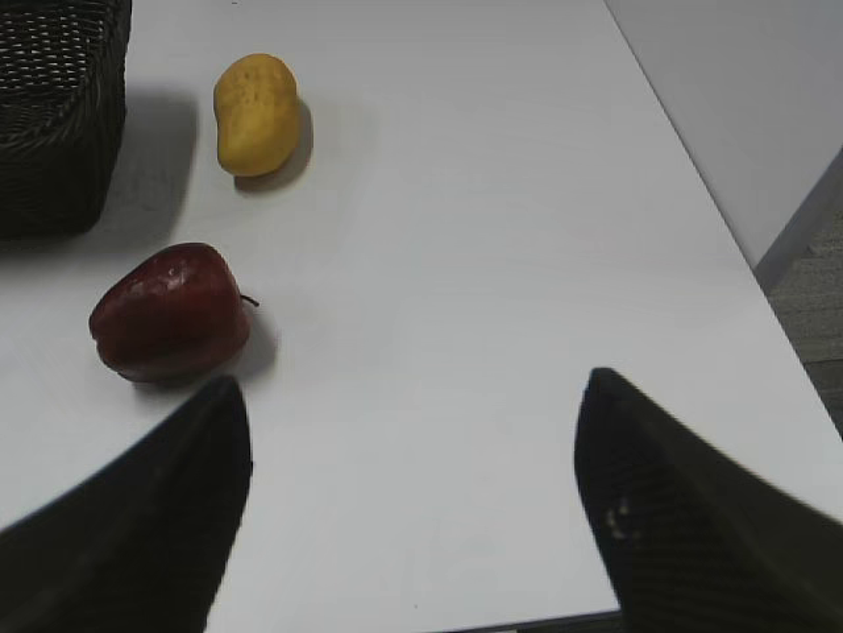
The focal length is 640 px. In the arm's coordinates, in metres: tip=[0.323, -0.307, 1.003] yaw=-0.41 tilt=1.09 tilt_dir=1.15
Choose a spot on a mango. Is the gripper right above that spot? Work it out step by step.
Mango: at (257, 115)
Where the gripper would land: below the image
Gap right in the image ≈ -0.101 m
Gap up in the image ≈ 0.319 m
Image right, in the arm's axes = (cos(yaw), sin(yaw)) = (cos(-0.41), sin(-0.41)) = (0.917, -0.399)
Image up, in the arm's axes = (-sin(yaw), cos(yaw)) = (0.399, 0.917)
Move = gap right × image right + gap up × image up = -0.101 × (0.917, -0.399) + 0.319 × (0.399, 0.917) = (0.035, 0.333) m
New position = tip + move = (0.323, -0.307) + (0.035, 0.333) = (0.358, 0.026) m
Distance to move = √(0.035² + 0.333²) = 0.335 m
Lined up (within 0.02 m)? 0.335 ≥ 0.02, so no
